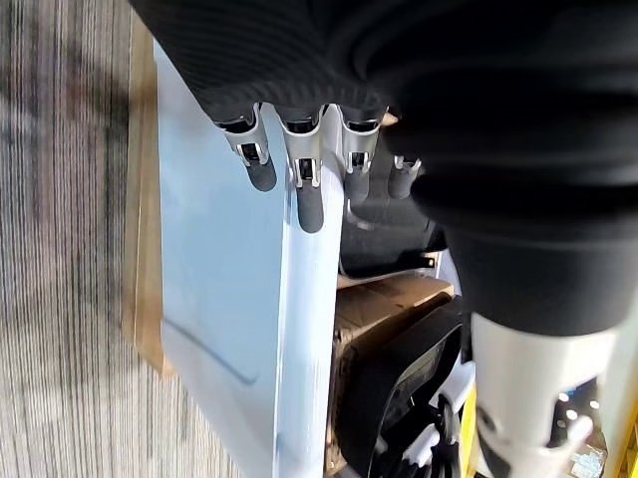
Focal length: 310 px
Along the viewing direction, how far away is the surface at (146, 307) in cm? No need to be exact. about 45 centimeters
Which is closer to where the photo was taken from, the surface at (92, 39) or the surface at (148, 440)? the surface at (92, 39)
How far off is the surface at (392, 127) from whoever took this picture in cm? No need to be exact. about 6 centimeters
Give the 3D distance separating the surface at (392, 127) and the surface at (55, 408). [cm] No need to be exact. about 72 centimeters
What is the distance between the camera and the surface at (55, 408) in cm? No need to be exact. about 53 centimeters
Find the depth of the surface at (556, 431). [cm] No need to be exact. about 7 centimeters
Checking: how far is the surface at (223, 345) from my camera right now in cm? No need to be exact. about 24 centimeters
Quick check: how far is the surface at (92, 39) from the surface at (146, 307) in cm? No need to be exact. about 42 centimeters
